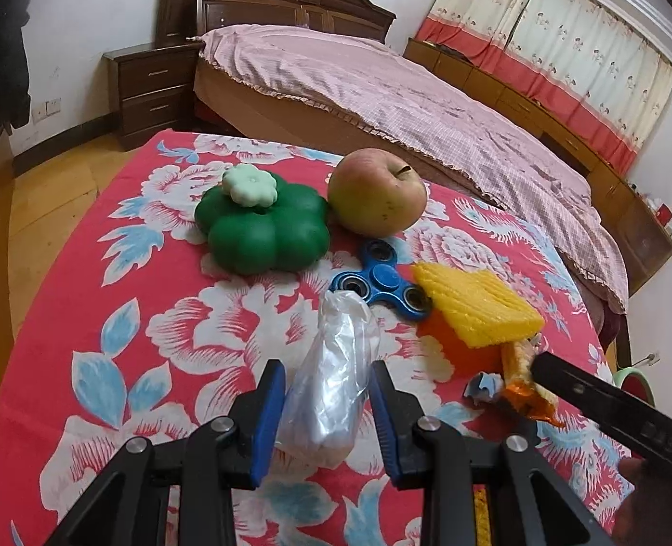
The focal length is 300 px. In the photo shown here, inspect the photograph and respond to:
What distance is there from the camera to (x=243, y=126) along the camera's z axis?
3.467 ft

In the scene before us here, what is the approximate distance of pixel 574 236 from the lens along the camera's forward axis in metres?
0.576

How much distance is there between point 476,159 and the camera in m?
0.685

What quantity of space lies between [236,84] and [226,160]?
38.83 inches

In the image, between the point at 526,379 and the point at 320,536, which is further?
the point at 526,379

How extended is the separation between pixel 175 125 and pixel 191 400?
5.169ft

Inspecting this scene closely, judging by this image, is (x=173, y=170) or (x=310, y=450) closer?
(x=310, y=450)

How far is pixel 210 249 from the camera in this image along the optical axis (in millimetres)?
173

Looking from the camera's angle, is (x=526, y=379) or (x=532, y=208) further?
(x=532, y=208)

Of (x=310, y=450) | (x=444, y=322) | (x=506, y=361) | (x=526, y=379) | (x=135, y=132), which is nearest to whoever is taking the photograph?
(x=310, y=450)

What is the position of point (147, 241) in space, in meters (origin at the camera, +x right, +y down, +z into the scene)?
(-0.132, -0.024, 0.178)

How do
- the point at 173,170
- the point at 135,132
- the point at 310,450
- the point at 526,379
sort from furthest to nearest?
1. the point at 135,132
2. the point at 173,170
3. the point at 526,379
4. the point at 310,450

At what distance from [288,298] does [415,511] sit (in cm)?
14.7

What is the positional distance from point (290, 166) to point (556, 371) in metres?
0.279

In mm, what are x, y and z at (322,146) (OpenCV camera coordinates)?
(-38, -391, 859)

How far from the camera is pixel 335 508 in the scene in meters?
0.109

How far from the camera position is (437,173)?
69.0 cm

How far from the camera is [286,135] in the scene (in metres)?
0.934

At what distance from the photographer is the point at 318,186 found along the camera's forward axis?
269 millimetres

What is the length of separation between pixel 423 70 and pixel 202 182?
2371 mm

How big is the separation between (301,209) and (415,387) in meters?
0.137

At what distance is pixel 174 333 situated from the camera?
5.67 inches

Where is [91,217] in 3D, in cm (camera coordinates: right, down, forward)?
(-19.7, -5.0, 17.6)
